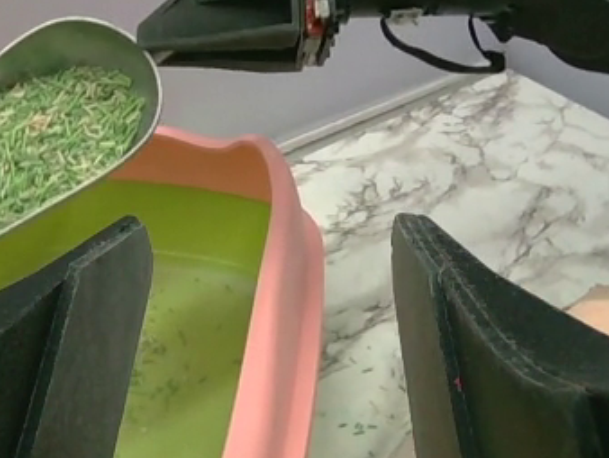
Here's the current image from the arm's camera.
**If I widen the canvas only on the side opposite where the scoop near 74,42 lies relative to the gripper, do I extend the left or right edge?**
right

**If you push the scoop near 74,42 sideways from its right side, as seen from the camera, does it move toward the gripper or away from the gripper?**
away from the gripper

